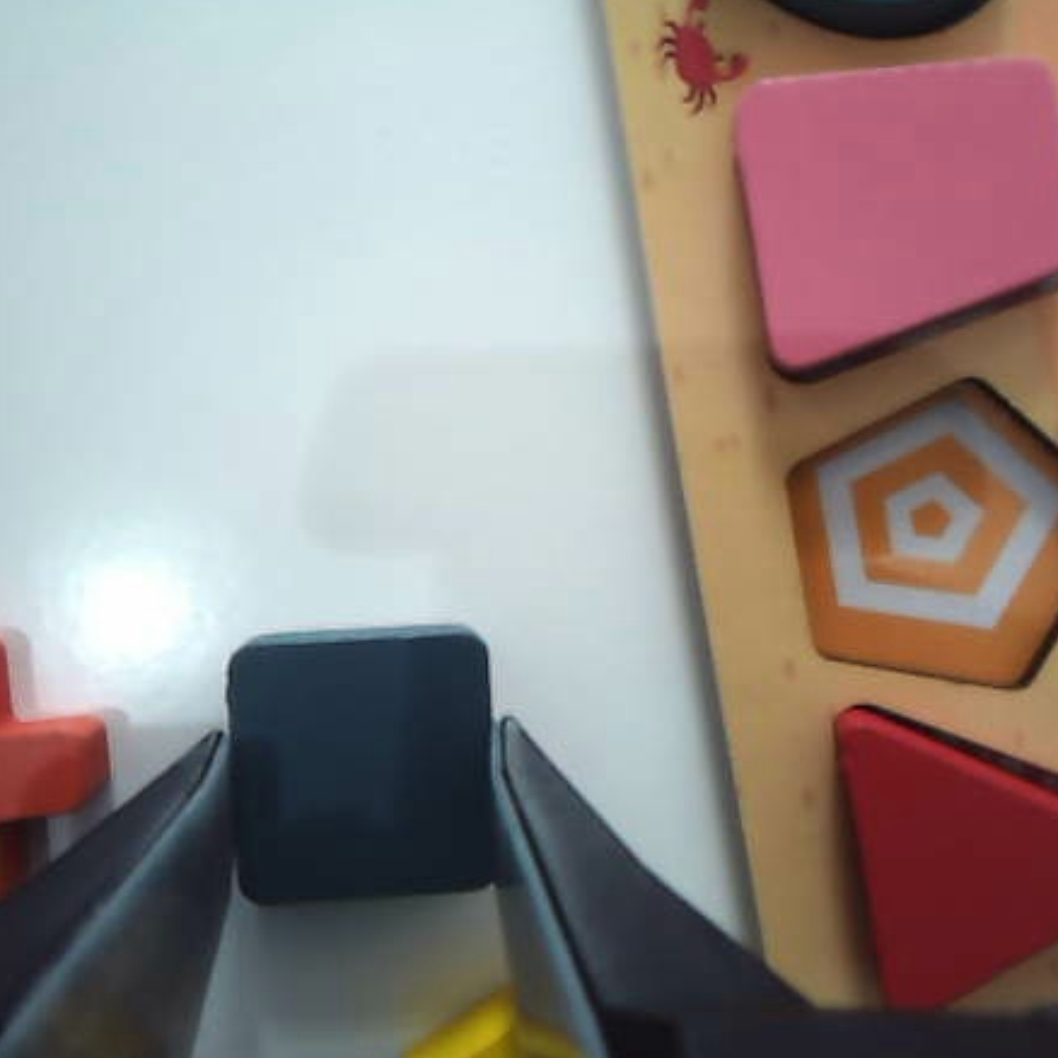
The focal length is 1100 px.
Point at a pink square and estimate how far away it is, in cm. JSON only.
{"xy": [902, 211], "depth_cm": 12.4}
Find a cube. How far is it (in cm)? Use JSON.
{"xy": [361, 762], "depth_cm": 13.4}
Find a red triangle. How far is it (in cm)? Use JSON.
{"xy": [969, 861], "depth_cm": 12.7}
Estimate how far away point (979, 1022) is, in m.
0.060
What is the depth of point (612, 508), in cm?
14.3
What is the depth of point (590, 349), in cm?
14.2
